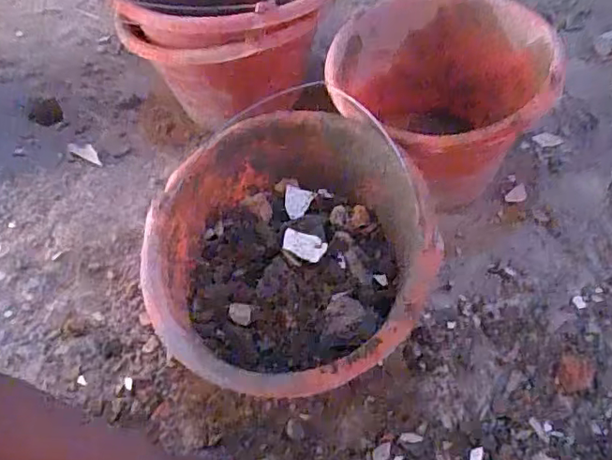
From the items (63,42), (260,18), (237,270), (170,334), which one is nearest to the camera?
(170,334)

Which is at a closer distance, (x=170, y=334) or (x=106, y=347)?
(x=170, y=334)

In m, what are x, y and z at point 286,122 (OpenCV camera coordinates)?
(-0.018, -0.099, 0.523)

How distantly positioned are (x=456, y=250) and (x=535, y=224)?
0.318 feet

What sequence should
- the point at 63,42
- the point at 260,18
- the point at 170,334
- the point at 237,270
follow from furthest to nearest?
1. the point at 63,42
2. the point at 260,18
3. the point at 237,270
4. the point at 170,334

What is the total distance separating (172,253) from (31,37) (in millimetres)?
564

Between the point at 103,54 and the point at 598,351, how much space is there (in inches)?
28.60

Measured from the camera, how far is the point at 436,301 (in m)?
0.587

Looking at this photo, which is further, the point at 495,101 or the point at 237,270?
the point at 495,101

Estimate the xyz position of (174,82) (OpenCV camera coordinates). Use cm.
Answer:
(-15.2, -17.1, 65.2)

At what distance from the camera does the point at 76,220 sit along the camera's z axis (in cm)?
65.5

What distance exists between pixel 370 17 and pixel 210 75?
0.633 feet

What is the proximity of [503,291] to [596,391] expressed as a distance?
12.0 cm

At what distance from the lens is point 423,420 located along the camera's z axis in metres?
0.520

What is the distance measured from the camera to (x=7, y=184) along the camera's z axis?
687mm

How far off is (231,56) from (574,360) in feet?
1.466

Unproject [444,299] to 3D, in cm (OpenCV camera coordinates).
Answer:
(14.1, 7.0, 58.8)

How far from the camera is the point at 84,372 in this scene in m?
0.558

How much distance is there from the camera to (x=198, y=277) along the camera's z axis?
493 mm

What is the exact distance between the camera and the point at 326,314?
455mm

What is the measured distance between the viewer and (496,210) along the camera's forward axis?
25.49 inches

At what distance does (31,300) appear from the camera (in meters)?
0.598

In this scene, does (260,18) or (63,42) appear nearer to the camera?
(260,18)
